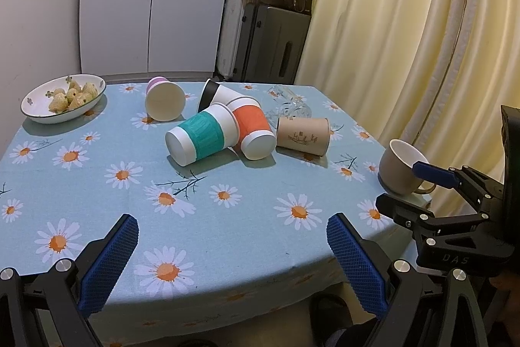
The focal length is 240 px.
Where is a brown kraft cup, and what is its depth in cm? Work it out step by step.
Location: (302, 135)
Edge pixels: (277, 126), (330, 139)
Apparent size = √((330 - 277)² + (139 - 126)²) = 55 px
Real size ≈ 9.2 cm
Distance = focal length · real size / apparent size = 240 · 9.2 / 55 = 40.1 cm
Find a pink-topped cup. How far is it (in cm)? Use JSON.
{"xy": [164, 99], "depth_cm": 40.7}
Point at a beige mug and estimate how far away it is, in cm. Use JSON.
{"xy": [401, 170], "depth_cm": 32.9}
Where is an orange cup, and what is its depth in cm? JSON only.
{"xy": [253, 131], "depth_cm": 35.1}
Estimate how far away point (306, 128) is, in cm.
38.1
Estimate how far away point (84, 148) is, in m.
0.331
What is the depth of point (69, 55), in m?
1.142
